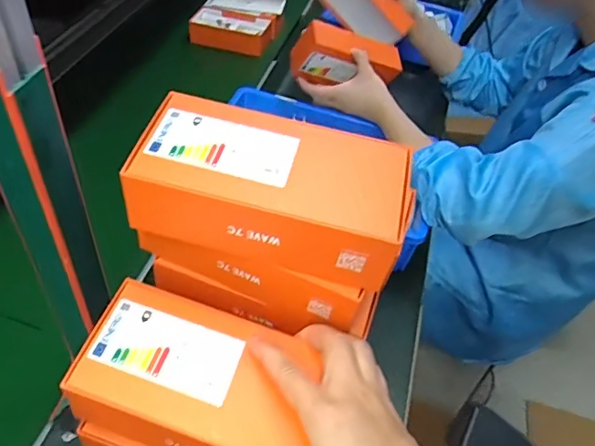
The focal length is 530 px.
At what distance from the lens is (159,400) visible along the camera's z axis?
13.08 inches

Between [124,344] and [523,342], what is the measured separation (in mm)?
939

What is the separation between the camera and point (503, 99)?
44.44 inches

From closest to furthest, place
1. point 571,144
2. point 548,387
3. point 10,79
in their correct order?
point 10,79
point 571,144
point 548,387

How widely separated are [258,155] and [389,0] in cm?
80.7

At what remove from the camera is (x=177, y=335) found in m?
0.362

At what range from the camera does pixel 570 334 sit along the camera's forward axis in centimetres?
157.6

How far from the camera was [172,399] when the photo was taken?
1.095ft

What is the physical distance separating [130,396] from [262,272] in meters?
0.122

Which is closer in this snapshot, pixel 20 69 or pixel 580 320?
pixel 20 69

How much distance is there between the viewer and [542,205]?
722 mm

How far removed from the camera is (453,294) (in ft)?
3.508

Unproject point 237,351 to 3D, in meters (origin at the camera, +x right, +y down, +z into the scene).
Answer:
(-0.041, 0.088, 0.359)

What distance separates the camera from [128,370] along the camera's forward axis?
341 mm

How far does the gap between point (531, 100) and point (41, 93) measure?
87.3 centimetres

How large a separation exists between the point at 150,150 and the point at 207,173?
0.141ft

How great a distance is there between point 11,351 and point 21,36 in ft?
1.556

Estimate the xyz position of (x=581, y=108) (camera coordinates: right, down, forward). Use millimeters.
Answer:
(387, -158, 749)

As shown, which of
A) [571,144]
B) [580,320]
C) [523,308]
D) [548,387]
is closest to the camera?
[571,144]

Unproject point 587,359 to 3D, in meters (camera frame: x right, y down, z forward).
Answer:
(0.822, 0.390, 1.567)

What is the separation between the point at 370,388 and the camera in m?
0.338

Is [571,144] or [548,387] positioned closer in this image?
[571,144]

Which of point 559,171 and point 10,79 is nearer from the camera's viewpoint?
point 10,79
